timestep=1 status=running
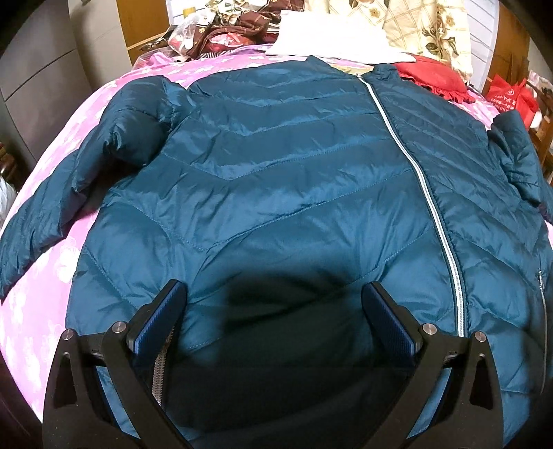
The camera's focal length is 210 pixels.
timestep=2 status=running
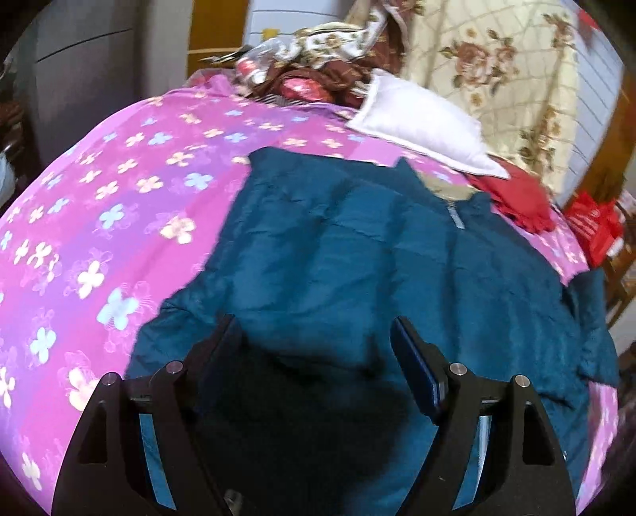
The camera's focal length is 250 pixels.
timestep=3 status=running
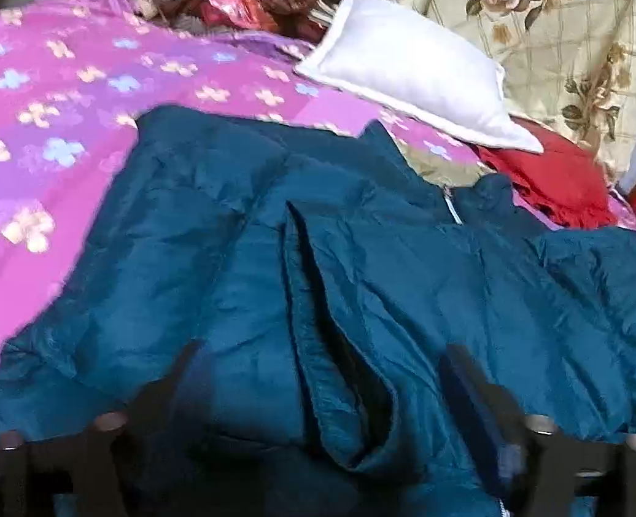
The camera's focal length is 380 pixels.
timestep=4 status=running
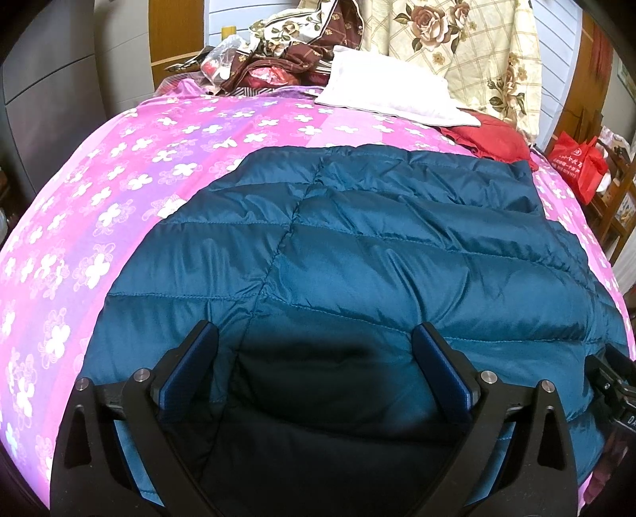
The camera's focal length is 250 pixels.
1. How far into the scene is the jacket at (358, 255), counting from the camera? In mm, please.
122 millimetres.
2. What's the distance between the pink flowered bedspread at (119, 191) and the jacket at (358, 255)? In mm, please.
They're about 342 millimetres apart.
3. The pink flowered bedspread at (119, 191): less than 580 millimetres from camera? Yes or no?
Yes
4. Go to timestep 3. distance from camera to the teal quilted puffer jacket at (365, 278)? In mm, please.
Its depth is about 171 millimetres.
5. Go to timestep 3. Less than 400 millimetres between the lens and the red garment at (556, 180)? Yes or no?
No
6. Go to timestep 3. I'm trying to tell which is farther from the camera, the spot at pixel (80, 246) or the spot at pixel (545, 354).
The farther one is the spot at pixel (80, 246).
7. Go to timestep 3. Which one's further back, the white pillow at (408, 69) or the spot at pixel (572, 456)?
My answer is the white pillow at (408, 69).
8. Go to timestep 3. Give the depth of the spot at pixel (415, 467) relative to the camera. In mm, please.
Roughly 143 millimetres from the viewpoint.
